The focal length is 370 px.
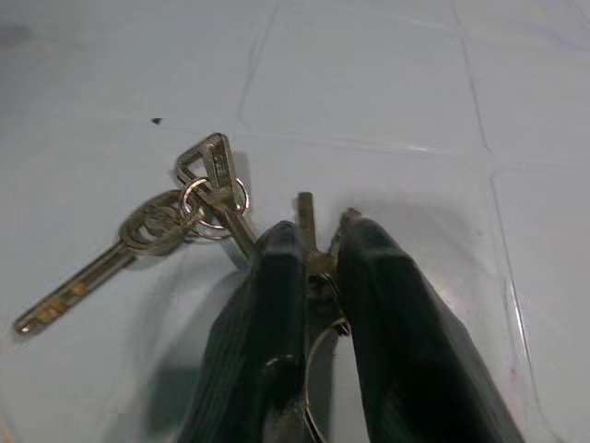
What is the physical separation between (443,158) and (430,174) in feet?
0.039

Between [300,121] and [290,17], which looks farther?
[290,17]

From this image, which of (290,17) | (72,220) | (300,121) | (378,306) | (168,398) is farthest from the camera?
(290,17)

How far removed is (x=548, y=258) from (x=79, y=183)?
158 millimetres

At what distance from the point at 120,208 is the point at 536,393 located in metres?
0.133

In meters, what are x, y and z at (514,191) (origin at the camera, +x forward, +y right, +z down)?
(0.140, 0.082, -0.010)

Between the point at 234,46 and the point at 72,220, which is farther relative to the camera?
the point at 234,46

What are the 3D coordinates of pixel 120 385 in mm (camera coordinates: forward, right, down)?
(94, -44, 42)

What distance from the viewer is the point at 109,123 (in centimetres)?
13.7

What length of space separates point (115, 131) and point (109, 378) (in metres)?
0.084

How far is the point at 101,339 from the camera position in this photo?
10.0cm

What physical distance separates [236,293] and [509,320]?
3.45 inches

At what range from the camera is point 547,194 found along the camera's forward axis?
142 millimetres

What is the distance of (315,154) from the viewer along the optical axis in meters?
0.137

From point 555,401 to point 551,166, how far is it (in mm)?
91

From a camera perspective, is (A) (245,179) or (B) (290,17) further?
(B) (290,17)

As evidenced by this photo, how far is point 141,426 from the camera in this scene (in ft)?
0.292

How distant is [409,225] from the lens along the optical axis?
126 millimetres

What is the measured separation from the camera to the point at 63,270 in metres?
0.107

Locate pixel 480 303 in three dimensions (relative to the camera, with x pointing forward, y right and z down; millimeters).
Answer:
(115, 57, 26)

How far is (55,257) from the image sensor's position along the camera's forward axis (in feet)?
0.357

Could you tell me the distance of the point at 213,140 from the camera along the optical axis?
127mm

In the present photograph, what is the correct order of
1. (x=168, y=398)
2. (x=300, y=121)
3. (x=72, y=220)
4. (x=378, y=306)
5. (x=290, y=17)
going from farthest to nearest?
(x=290, y=17) > (x=300, y=121) > (x=72, y=220) > (x=168, y=398) > (x=378, y=306)
